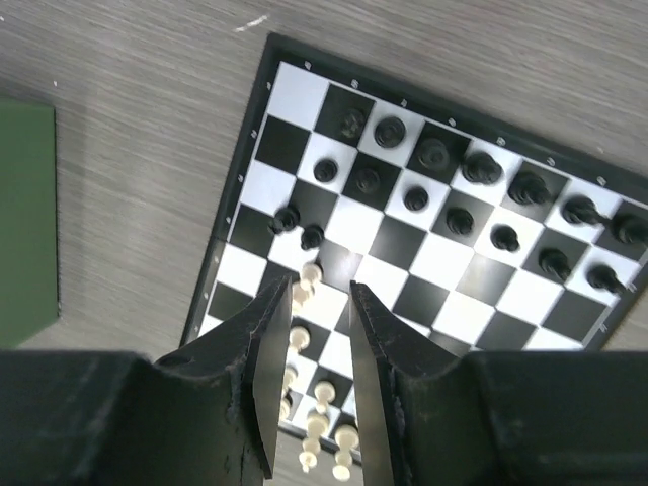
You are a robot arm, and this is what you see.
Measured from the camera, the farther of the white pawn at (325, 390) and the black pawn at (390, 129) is the white pawn.
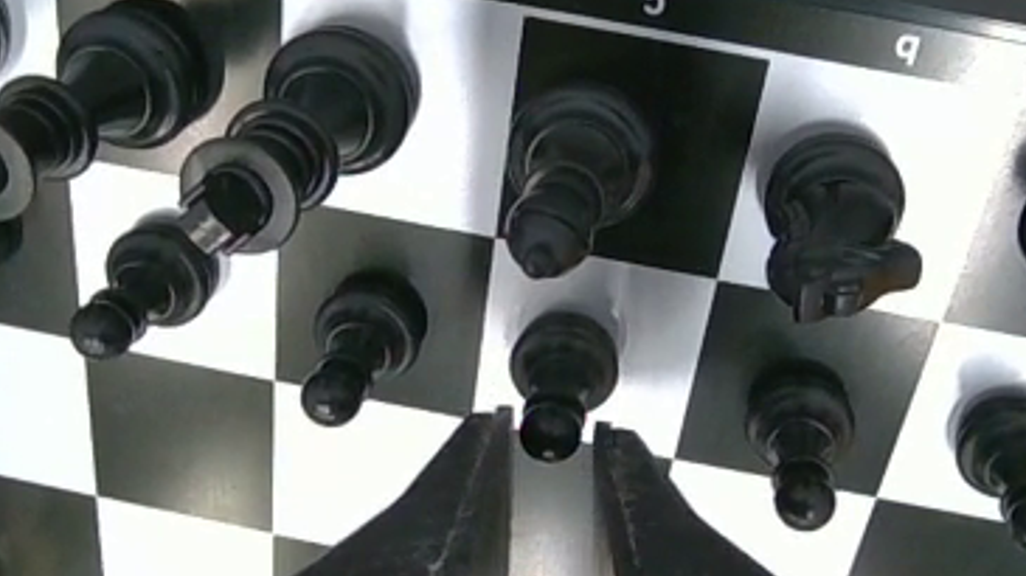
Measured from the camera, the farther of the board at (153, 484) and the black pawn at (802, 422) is the board.
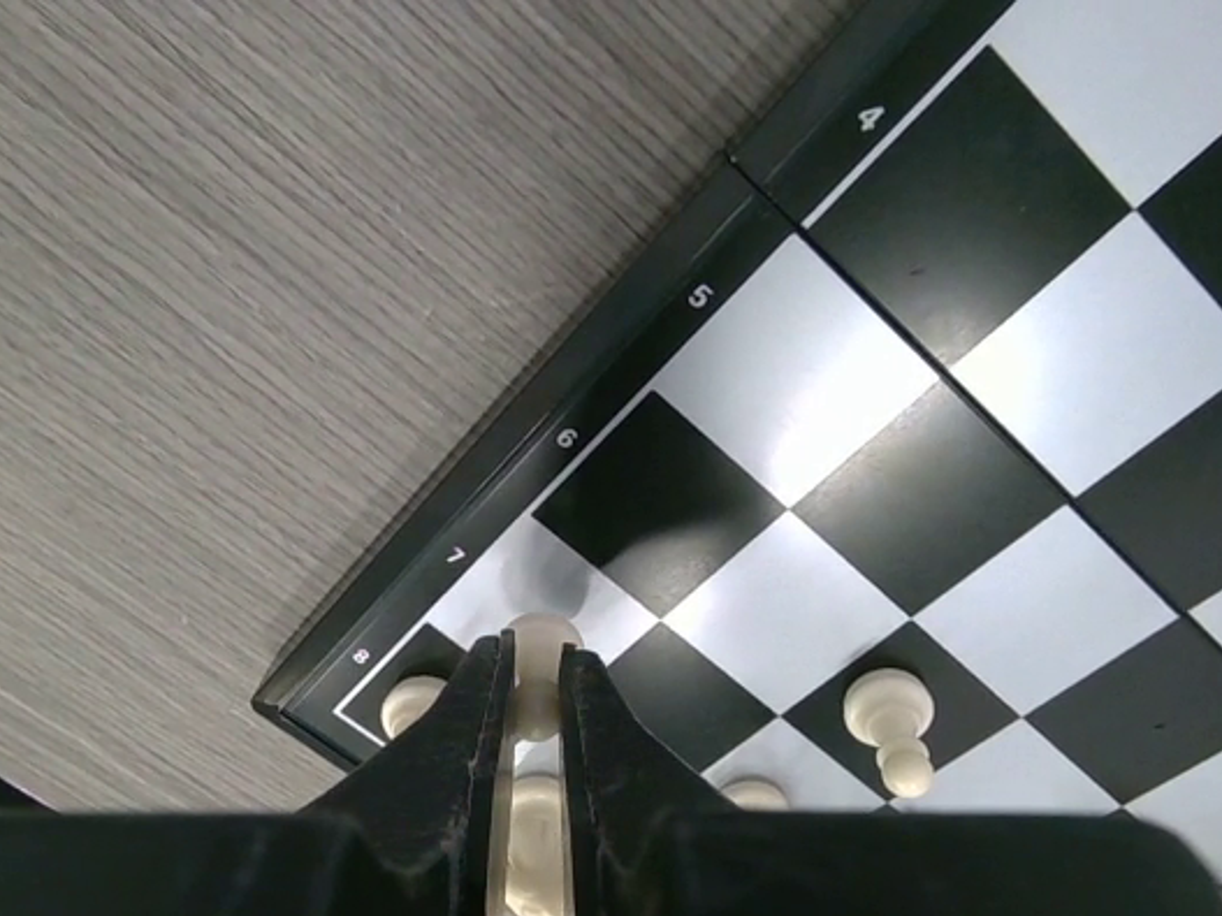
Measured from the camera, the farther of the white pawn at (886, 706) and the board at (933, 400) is the white pawn.
